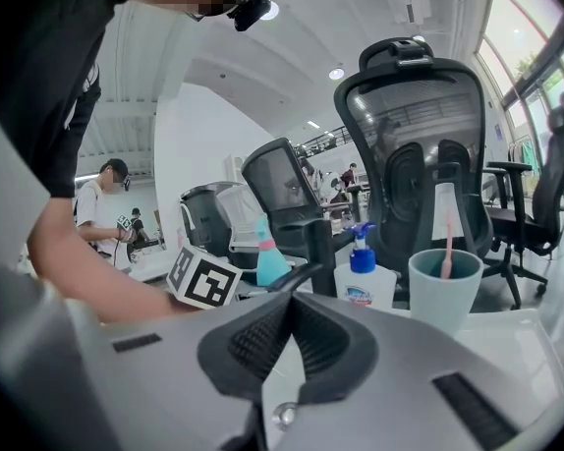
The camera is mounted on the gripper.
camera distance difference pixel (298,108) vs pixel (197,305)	4576 millimeters.
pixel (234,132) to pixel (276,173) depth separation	2124 millimeters.
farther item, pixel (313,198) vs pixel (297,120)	Pixel (297,120).
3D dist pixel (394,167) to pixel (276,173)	514 millimeters.
